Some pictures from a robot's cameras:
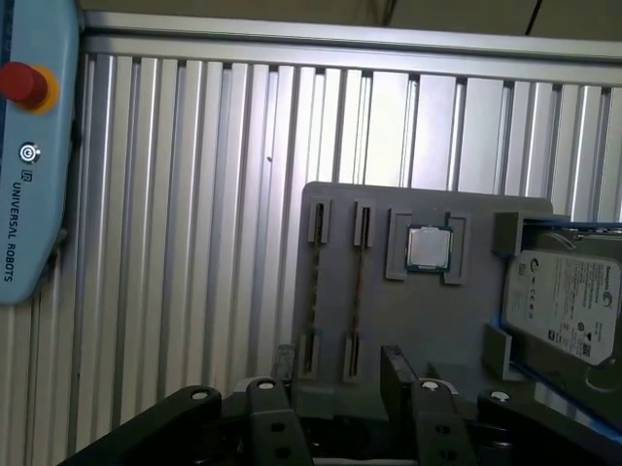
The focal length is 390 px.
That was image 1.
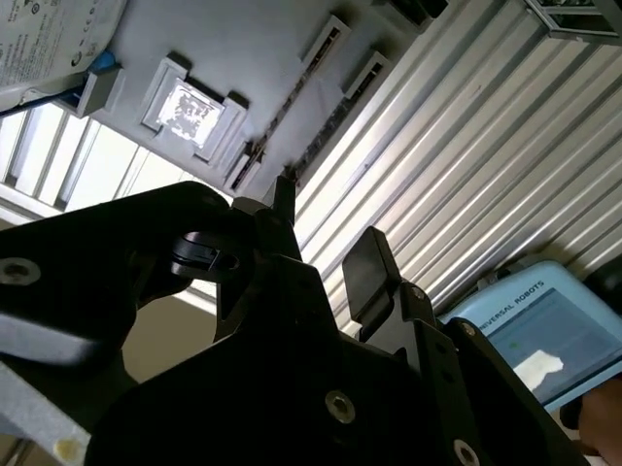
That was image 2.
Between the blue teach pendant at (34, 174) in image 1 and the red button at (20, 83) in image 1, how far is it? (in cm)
6.6 cm
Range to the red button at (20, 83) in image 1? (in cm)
27.5 cm
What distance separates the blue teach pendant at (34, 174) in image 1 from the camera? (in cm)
29.7 cm
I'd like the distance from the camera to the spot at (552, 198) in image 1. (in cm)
31.8 cm
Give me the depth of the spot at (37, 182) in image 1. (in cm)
29.7 cm
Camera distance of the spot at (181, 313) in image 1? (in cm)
33.5 cm
